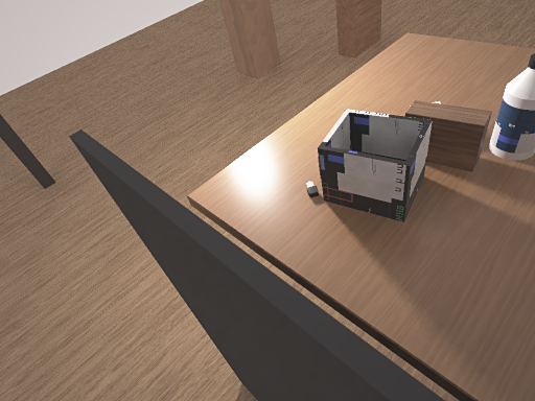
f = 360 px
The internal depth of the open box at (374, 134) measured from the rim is 10.7 centimeters.
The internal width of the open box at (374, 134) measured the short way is 9.8 centimeters.
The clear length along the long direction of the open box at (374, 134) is 12.2 centimeters.
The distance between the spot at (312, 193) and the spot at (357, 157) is 13.4 centimeters.
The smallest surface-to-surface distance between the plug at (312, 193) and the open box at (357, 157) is 1.3 centimeters.
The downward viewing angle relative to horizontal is 43 degrees.
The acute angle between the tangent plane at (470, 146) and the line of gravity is 0 degrees.
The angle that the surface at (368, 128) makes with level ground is 90 degrees.
